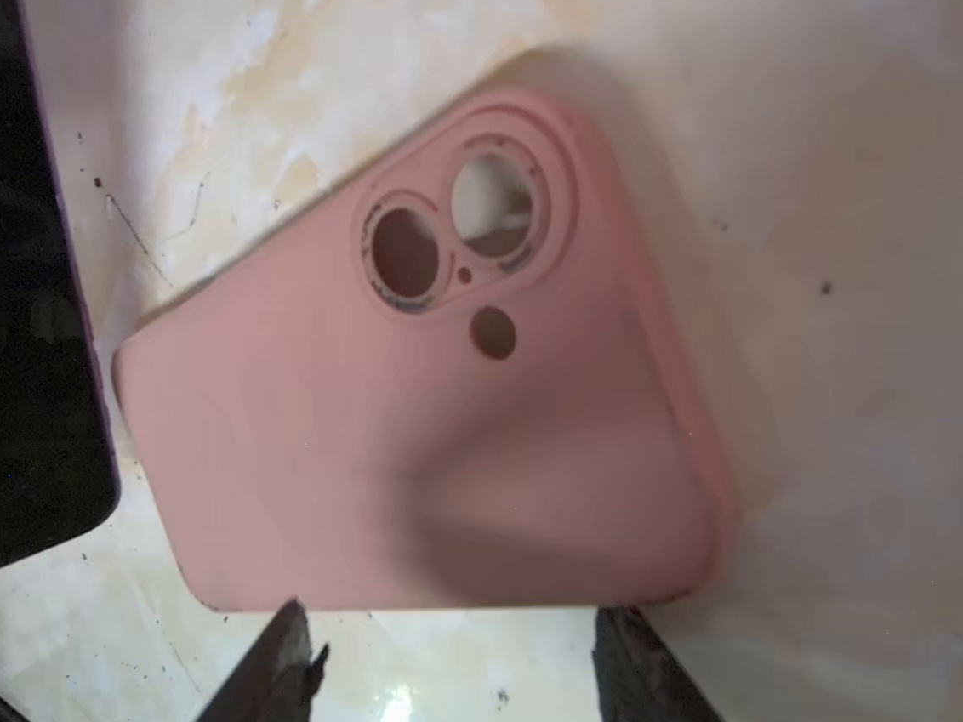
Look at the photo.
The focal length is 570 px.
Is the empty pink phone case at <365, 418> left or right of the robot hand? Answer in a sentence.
To grasp the empty pink phone case at <365, 418>, the jaws have to slide left.
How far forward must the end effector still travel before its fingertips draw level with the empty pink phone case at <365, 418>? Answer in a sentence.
The along-axis distance from the fingertips to the empty pink phone case at <365, 418> works out to 0.027 meters.
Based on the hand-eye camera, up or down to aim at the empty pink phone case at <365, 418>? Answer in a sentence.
To face the empty pink phone case at <365, 418> head-on, the arm should shift in its camera frame up.
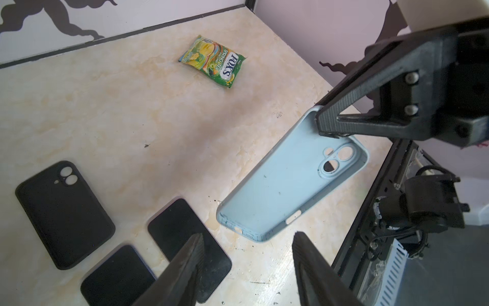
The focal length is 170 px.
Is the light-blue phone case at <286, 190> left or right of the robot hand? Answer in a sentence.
To grasp the light-blue phone case at <286, 190>, the jaws have to slide right.
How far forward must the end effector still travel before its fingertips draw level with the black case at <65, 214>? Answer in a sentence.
The along-axis distance from the fingertips to the black case at <65, 214> works out to 0.134 meters.
